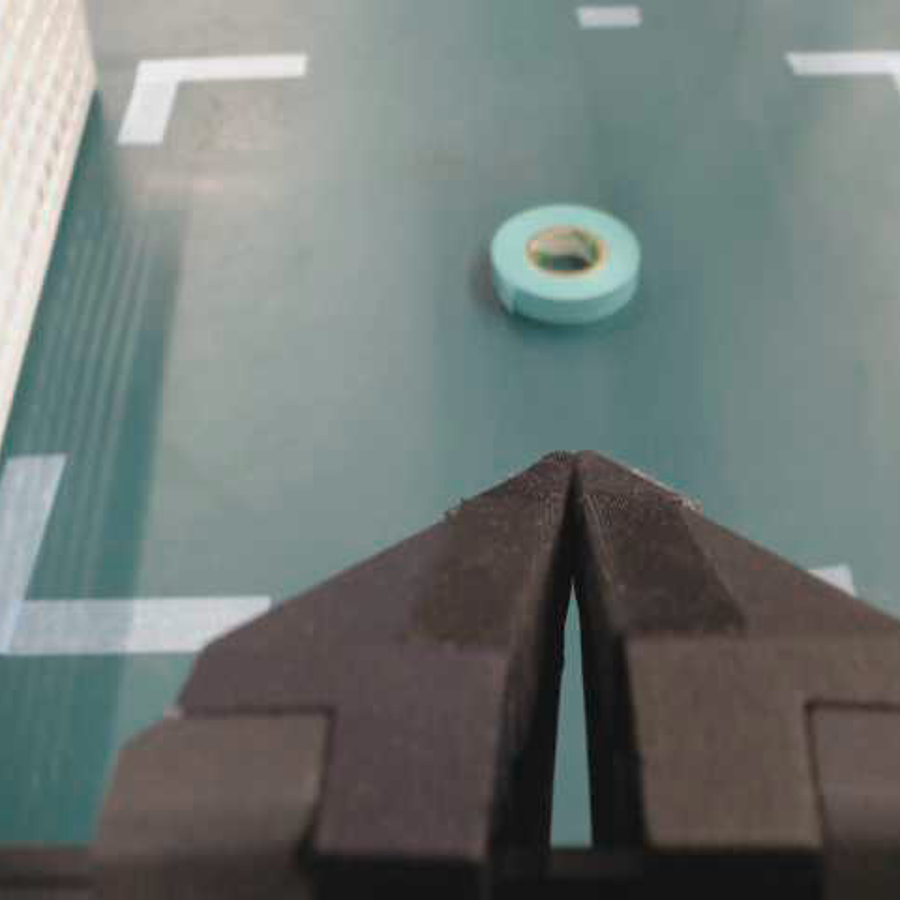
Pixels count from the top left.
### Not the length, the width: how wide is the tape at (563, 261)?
5.2 cm

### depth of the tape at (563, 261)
43.7 cm

